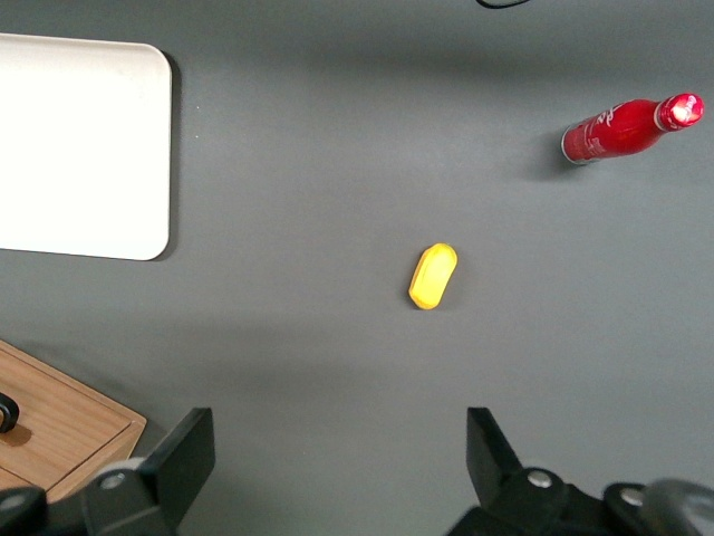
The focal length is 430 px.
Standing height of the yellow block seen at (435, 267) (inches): 1.7
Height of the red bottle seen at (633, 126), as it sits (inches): 7.2
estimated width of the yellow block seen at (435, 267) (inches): 1.5
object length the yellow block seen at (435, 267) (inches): 3.2
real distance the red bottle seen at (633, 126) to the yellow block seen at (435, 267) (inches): 9.3
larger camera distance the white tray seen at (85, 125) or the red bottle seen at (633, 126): white tray
